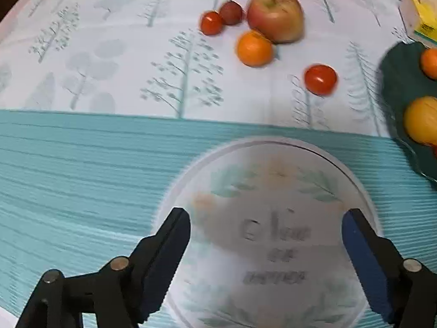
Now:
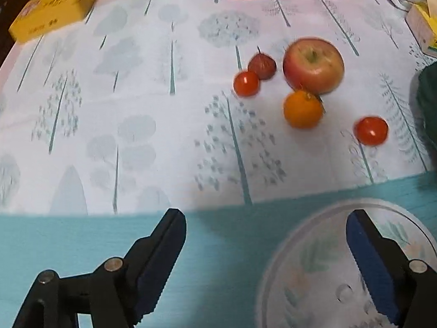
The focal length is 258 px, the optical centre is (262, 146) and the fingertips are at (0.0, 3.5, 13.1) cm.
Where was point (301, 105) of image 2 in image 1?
[250, 41]
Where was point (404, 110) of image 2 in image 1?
[368, 76]
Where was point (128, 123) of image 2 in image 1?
[105, 44]
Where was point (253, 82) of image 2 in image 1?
[216, 23]
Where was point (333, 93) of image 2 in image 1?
[293, 45]
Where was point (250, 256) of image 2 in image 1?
[164, 165]
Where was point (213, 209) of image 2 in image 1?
[147, 117]
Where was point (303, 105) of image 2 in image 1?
[252, 42]
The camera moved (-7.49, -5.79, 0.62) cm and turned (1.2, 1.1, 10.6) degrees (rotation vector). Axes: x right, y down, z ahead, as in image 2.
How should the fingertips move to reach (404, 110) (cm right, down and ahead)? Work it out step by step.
In image 1: (368, 76)
Lens distortion: too large to triangulate
Depth by eye ≈ 29.7 cm
Right of the camera ≈ 18.5 cm
Down from the camera ≈ -4.6 cm
Offset = (right, down, depth) - fingertips = (18.5, -4.6, 29.7) - (0.0, 3.5, 13.1) = (18.5, -8.1, 16.6) cm
Between the fingers? no
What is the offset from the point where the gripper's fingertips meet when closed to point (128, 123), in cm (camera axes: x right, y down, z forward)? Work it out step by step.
In image 1: (105, 44)
Lens distortion: too large to triangulate
Depth by eye ≈ 25.3 cm
Right of the camera ≈ -14.6 cm
Down from the camera ≈ -2.6 cm
Offset = (right, down, depth) - fingertips = (-14.6, -2.6, 25.3) - (0.0, 3.5, 13.1) = (-14.6, -6.1, 12.2) cm
Between the fingers? no
